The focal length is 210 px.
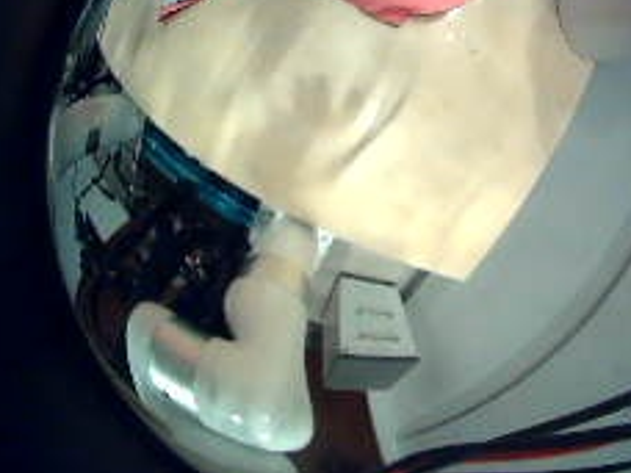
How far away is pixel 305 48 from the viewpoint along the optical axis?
0.673 feet

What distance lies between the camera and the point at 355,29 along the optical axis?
176 mm

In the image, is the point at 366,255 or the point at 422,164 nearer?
the point at 422,164

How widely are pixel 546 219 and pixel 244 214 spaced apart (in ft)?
3.06

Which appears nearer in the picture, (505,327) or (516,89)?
(516,89)

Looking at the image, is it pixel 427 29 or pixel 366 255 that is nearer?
pixel 427 29

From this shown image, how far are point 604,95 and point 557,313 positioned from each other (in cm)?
90.0

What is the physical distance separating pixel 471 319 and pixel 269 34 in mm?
1106

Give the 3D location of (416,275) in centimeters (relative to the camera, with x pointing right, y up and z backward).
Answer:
(58.4, -26.7, -121.2)

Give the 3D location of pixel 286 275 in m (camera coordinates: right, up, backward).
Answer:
(-0.035, -0.045, -0.266)

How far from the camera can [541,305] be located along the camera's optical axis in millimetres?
447

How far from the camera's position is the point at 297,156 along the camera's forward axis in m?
0.28

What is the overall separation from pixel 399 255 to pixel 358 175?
16.3cm

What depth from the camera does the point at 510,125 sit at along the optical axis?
0.18 metres

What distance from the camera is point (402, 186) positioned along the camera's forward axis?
11.00 inches

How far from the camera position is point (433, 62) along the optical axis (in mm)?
172

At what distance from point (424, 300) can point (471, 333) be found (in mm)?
368

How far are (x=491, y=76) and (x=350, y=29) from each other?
8.56 inches

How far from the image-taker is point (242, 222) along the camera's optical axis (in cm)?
42.8

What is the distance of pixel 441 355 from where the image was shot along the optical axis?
881mm

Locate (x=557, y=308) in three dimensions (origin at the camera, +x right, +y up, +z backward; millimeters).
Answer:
(707, -336, -383)

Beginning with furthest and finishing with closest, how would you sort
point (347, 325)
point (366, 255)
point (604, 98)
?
point (366, 255)
point (347, 325)
point (604, 98)

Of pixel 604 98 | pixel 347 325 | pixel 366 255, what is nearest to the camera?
pixel 604 98
